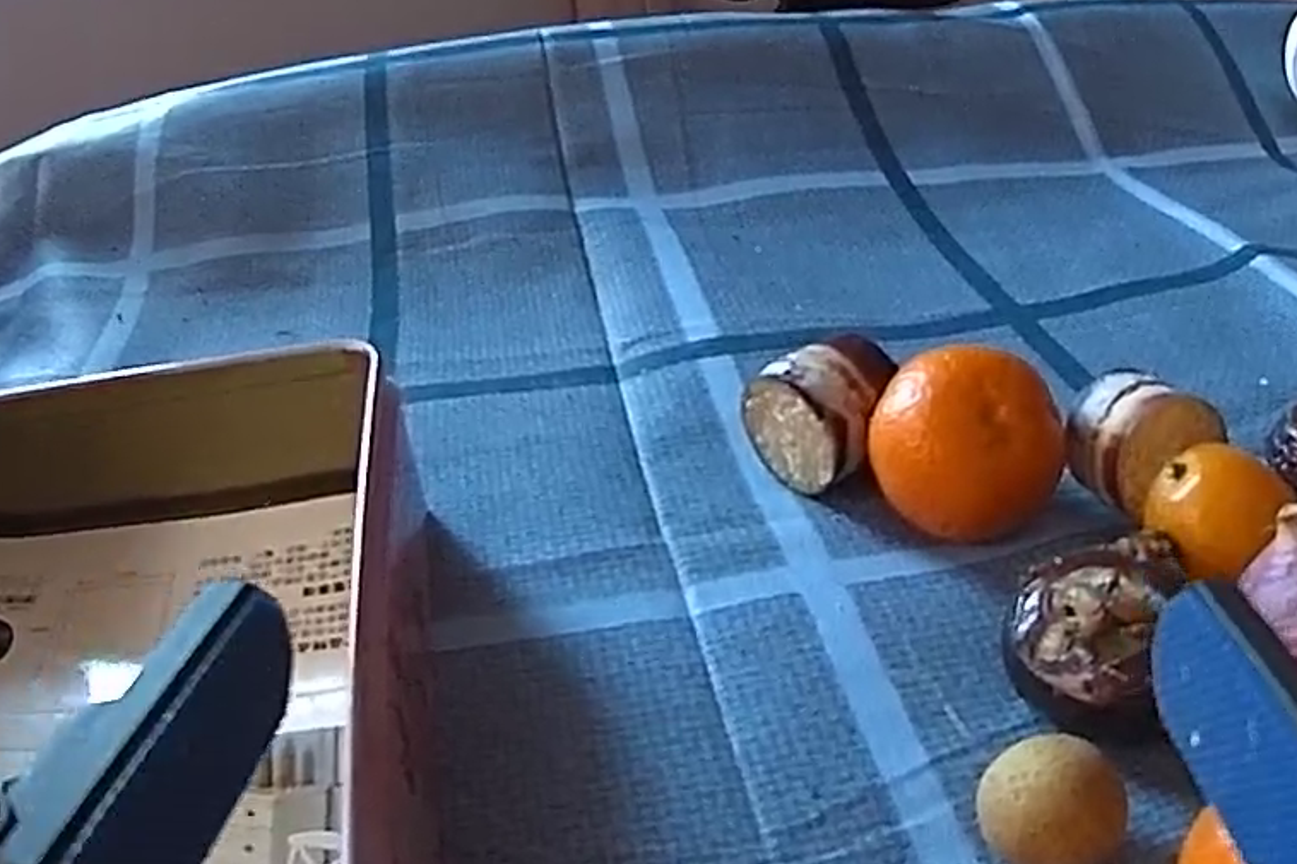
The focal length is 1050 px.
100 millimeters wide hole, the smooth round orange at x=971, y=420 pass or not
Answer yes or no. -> Yes.
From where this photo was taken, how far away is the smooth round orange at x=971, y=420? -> Roughly 228 millimeters.
